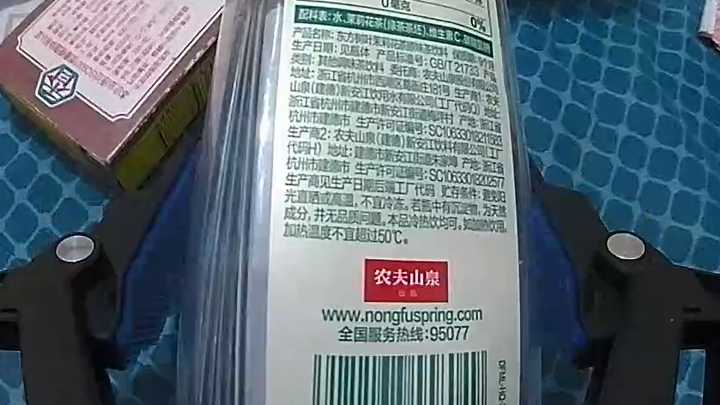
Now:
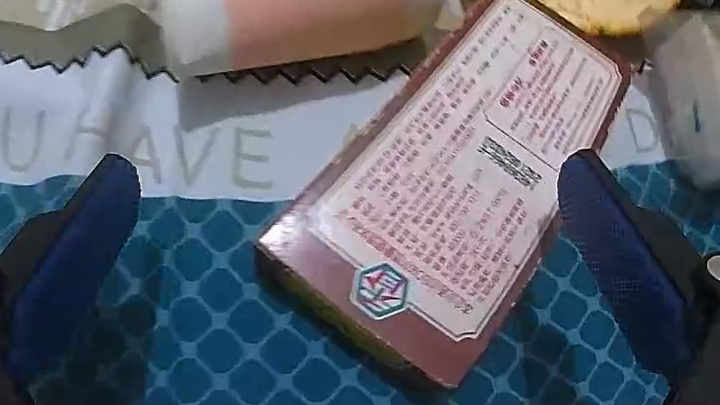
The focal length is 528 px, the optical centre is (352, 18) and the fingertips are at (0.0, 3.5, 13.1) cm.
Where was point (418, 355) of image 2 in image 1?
[80, 135]
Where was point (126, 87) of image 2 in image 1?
out of view
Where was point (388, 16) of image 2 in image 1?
out of view
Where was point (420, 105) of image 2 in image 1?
out of view
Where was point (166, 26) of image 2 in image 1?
out of view
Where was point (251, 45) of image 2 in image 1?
out of view
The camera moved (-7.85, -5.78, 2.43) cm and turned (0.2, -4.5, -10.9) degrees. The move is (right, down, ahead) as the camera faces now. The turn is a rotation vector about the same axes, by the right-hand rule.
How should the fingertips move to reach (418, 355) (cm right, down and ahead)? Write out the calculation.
Same point in image 1: (80, 135)
Lens distortion: too large to triangulate
Depth by eye: about 9.9 cm
Right of the camera: about 1.5 cm
Down from the camera: about 7.5 cm
Offset = (right, down, depth) - fingertips = (1.5, 7.5, 9.9) - (0.0, 3.5, 13.1) = (1.5, 4.0, -3.2) cm
Between the fingers? no
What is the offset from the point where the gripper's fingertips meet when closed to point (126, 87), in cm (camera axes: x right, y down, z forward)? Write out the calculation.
Same point in image 1: out of view, so can't triangulate
Depth by eye: about 14.9 cm
Right of the camera: about -6.9 cm
Down from the camera: about 2.1 cm
Offset = (right, down, depth) - fingertips = (-6.9, 2.1, 14.9) - (0.0, 3.5, 13.1) = (-6.9, -1.4, 1.8) cm
Between the fingers? no
